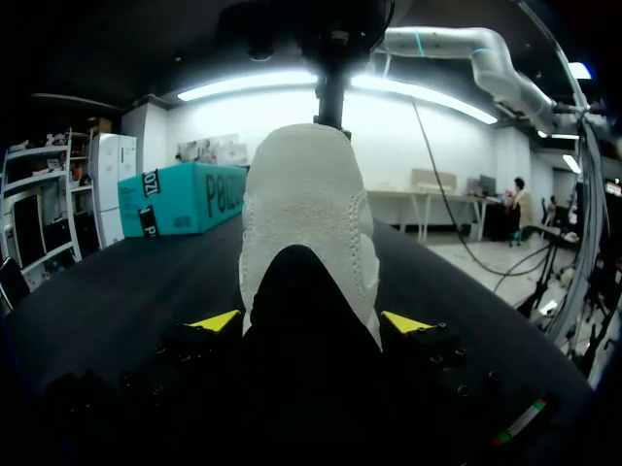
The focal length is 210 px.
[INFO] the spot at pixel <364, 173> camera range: 297 centimetres
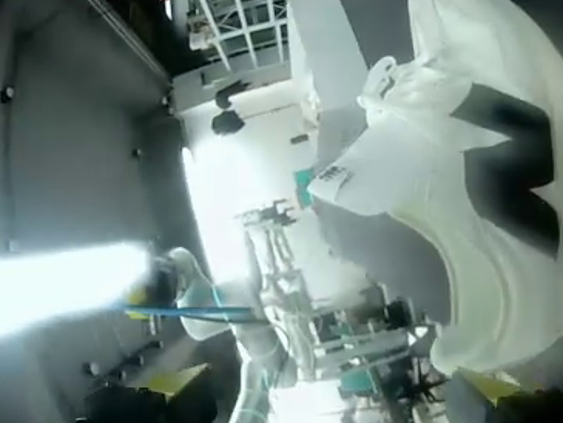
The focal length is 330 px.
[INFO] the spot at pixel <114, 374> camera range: 245 centimetres
